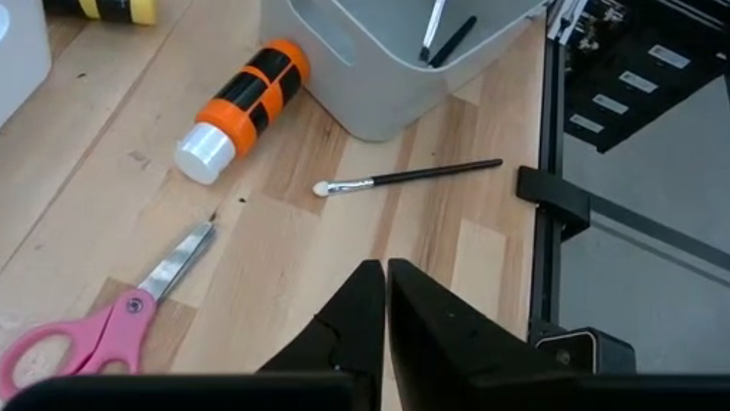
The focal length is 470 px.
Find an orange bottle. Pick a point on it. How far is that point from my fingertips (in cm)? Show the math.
Where the fingertips would meet: at (391, 283), depth ≈ 11.0 cm
Orange bottle: at (241, 110), depth ≈ 25.2 cm
Forward = object depth − fingertip depth = 25.2 − 11.0 = 14.2 cm
Right of the fingertips ≈ -6.8 cm
Down from the fingertips ≈ -6.9 cm
Distance = √(forward² + right² + down²) = √(14.2² + (-6.8)² + (-6.9)²) = 17.2 cm
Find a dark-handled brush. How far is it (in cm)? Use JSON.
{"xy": [327, 188], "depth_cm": 28.1}
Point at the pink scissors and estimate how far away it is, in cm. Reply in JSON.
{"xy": [105, 334], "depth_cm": 20.8}
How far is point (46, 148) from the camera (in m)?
0.245
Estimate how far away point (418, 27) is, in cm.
36.7
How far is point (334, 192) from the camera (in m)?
0.283
